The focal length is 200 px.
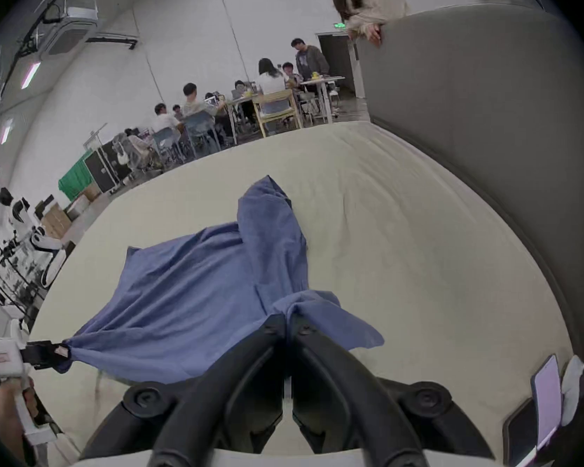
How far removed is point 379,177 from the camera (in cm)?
51.6

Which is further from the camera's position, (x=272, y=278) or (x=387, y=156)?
(x=387, y=156)

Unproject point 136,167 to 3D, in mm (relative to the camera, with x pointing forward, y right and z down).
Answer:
(2870, -2910, -1246)

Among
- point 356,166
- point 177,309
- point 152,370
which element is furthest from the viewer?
point 356,166

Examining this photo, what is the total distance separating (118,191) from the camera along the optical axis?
146.27 inches

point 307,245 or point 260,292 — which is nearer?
point 260,292

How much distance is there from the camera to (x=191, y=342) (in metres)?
0.274

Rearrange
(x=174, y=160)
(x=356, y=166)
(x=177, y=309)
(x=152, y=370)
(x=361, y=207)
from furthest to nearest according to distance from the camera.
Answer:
(x=174, y=160)
(x=356, y=166)
(x=361, y=207)
(x=177, y=309)
(x=152, y=370)

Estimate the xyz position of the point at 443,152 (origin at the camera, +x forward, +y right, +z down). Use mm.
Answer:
(485, 486, -259)

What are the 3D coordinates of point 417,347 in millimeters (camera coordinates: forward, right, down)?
(208, 173, 155)

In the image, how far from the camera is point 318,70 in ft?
9.374

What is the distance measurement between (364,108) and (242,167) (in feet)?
14.659

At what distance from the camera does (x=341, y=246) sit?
0.371m

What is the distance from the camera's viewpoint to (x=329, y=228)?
0.412 meters

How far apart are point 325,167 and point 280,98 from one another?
216.9 centimetres

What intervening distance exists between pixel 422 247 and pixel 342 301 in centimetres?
18.5

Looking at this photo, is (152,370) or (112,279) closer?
(152,370)

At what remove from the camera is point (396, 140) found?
696 millimetres

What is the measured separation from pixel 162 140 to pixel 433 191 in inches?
148.44

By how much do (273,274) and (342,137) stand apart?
0.738 metres

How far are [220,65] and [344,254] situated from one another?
603.9 cm

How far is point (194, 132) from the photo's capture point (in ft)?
8.615

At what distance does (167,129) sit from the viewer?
8.550 feet
